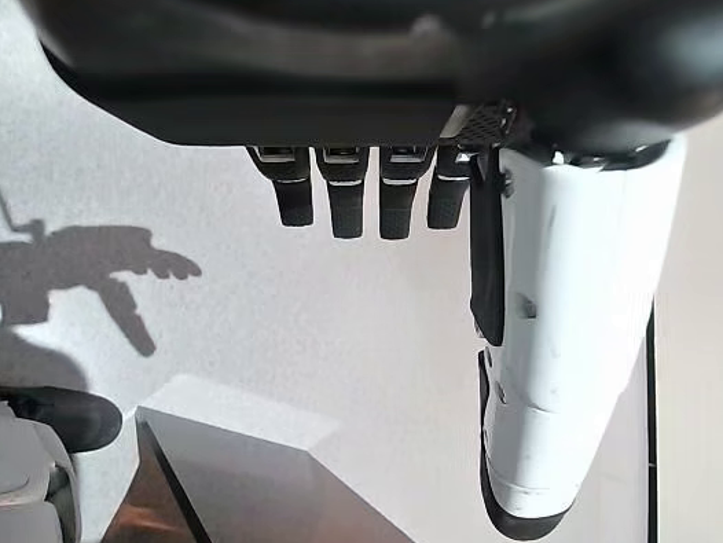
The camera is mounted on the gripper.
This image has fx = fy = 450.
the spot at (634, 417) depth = 154 cm
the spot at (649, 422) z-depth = 159 cm
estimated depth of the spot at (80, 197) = 55 cm
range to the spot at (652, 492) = 150 cm
